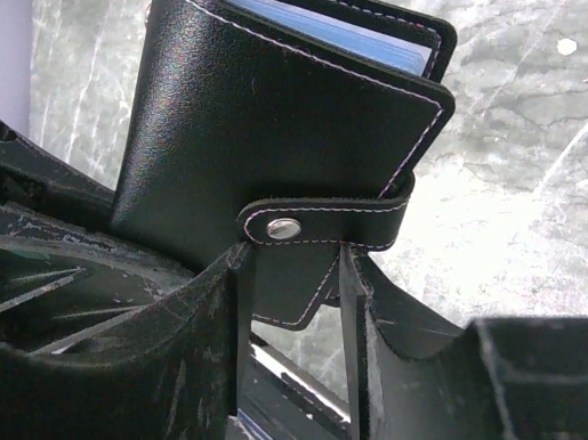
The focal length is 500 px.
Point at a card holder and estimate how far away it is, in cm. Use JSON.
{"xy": [291, 106], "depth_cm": 11.7}
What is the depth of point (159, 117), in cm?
12.6
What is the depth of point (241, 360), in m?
0.114
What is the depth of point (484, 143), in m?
0.234
